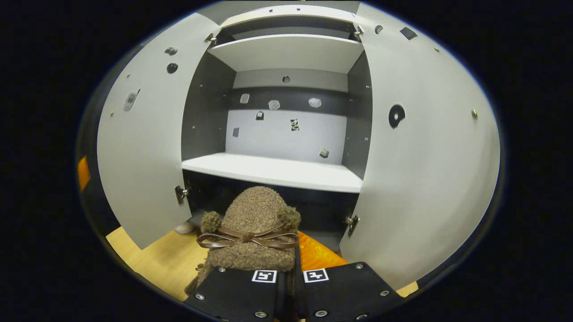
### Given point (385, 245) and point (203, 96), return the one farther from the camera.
Point (203, 96).

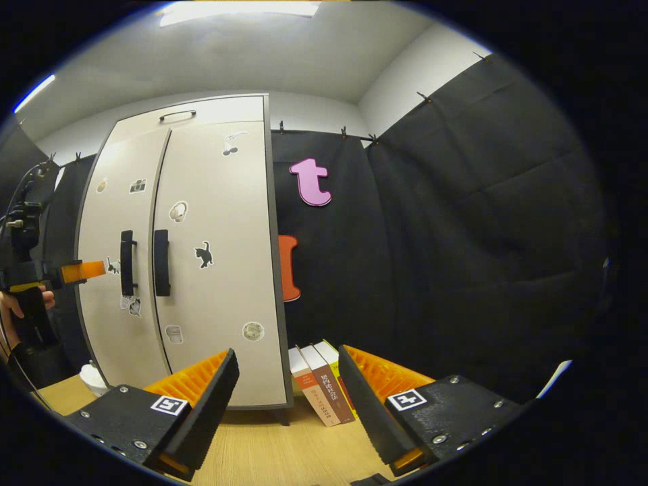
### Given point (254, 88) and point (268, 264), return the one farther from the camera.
Point (254, 88).

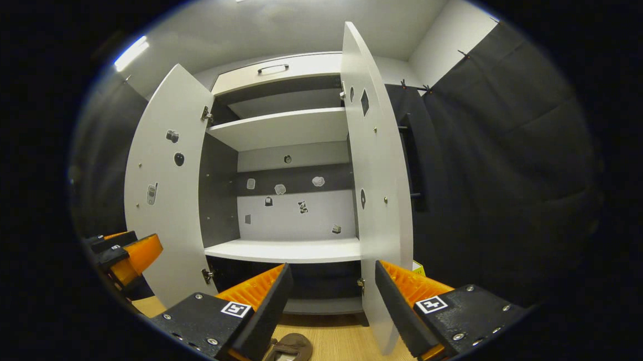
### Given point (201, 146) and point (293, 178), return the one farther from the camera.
Point (293, 178).

